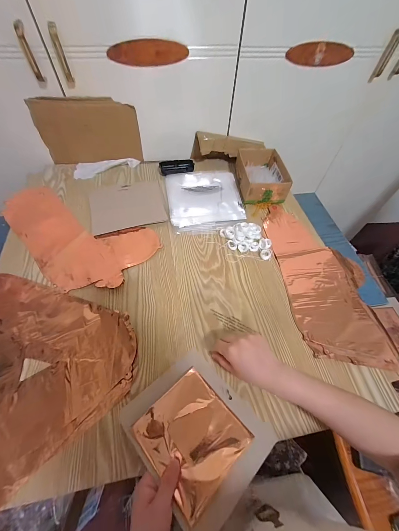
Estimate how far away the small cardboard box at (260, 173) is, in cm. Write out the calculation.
Edges: (237, 179), (291, 179)
Real size ≈ 16.7 cm
Apparent size = 291 - 237 = 54 px
Focal length ≈ 220 px
Depth = focal length × real size / apparent size = 220 × 16.7 / 54 = 68.0 cm
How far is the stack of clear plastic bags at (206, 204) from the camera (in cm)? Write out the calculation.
Edges: (167, 200), (241, 200)
Real size ≈ 21.7 cm
Apparent size = 241 - 167 = 74 px
Depth = focal length × real size / apparent size = 220 × 21.7 / 74 = 64.5 cm
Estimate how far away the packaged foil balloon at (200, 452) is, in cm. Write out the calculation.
Edges: (144, 413), (218, 490)
Real size ≈ 16.2 cm
Apparent size = √((218 - 144)² + (490 - 413)²) = 107 px
Depth = focal length × real size / apparent size = 220 × 16.2 / 107 = 33.3 cm
